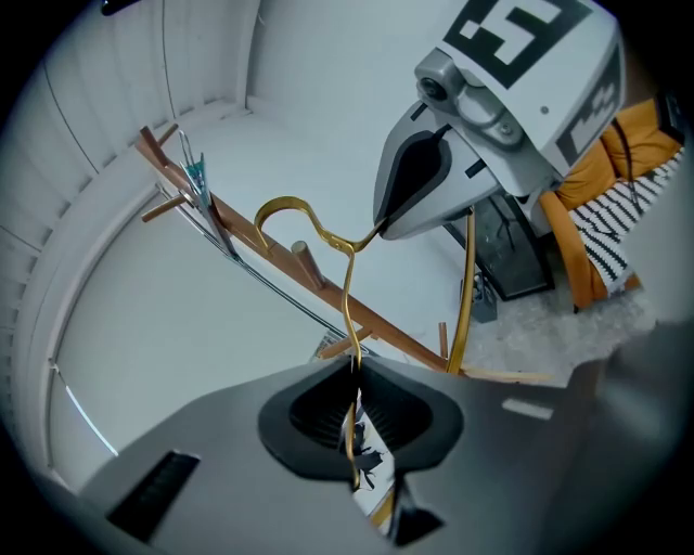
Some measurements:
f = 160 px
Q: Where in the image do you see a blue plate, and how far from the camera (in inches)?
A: Not in frame.
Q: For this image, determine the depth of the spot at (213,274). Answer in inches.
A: 31.4 inches.
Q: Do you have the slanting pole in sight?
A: Yes.
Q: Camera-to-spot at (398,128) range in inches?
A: 4.3 inches.
